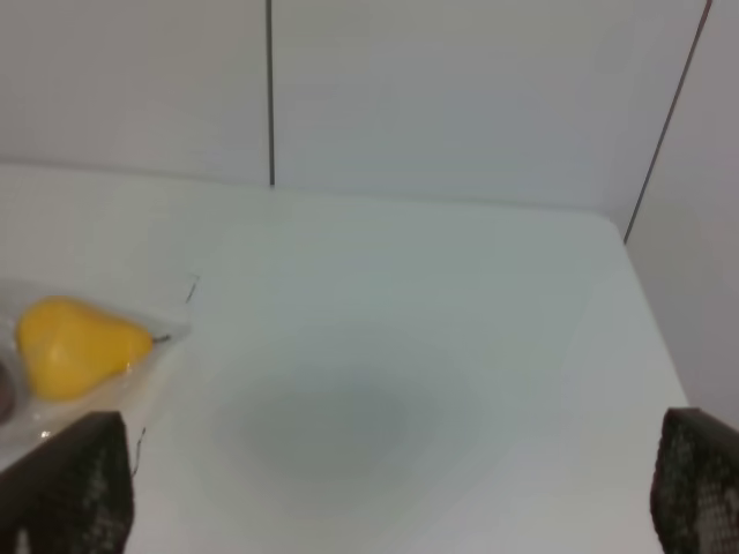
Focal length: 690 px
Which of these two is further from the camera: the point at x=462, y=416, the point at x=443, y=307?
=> point at x=443, y=307
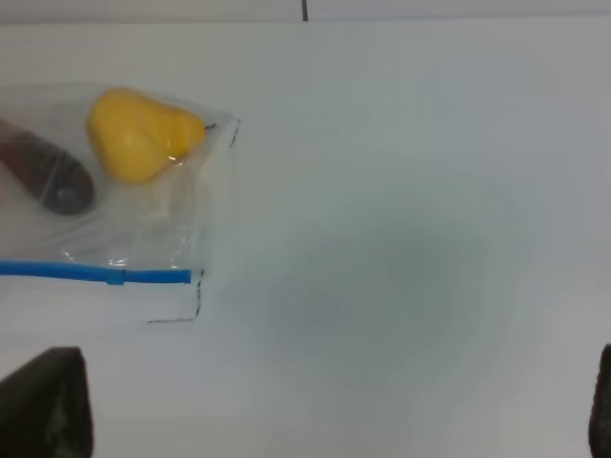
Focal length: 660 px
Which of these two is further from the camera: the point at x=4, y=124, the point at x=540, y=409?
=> point at x=4, y=124
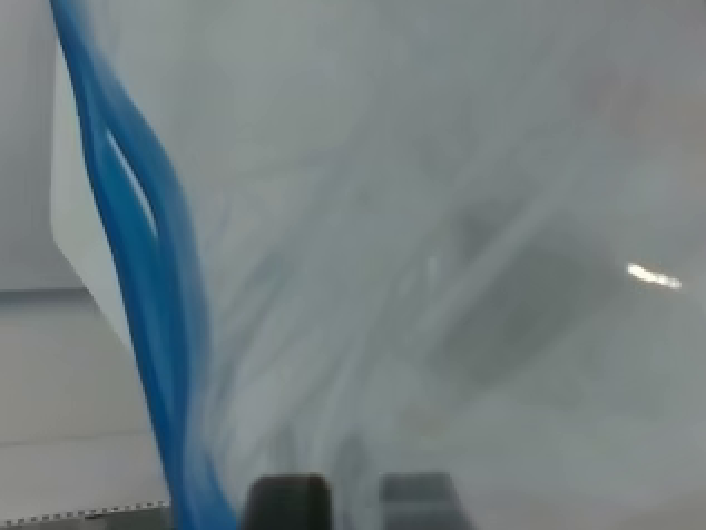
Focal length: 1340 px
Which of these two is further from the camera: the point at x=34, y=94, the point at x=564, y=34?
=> point at x=34, y=94
